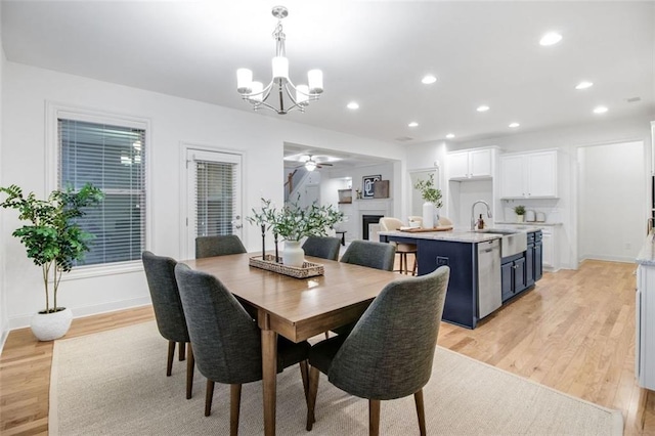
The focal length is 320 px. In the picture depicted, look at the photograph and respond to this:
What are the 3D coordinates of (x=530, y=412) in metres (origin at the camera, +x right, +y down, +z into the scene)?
(1.13, 1.09, 1.80)

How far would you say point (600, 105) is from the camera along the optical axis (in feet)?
14.4

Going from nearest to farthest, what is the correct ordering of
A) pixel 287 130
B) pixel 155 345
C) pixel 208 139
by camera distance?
pixel 155 345 → pixel 208 139 → pixel 287 130

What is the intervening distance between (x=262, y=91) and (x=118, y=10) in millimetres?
1075

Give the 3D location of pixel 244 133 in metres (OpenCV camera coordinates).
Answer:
(-1.20, -1.21, 4.63)

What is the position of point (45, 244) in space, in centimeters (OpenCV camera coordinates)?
(-236, 22, 269)

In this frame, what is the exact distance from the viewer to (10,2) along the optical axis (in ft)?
7.08

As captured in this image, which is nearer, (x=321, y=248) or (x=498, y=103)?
(x=321, y=248)

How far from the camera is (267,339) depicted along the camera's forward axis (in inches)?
54.4

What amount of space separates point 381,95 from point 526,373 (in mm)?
3212

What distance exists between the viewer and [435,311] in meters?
1.33

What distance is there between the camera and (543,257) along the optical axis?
564 cm

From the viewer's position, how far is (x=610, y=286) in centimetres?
450

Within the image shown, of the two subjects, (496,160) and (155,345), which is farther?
(496,160)

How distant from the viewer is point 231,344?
4.60 feet

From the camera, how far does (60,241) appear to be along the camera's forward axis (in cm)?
279

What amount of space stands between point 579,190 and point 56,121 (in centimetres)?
788

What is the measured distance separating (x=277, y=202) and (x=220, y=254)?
210 centimetres

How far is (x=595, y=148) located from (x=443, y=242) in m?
5.60

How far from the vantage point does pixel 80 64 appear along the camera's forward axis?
3078mm

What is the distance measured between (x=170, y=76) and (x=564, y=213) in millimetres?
6437

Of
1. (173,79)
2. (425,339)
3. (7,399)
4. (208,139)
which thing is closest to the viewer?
(425,339)

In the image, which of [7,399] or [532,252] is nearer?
[7,399]
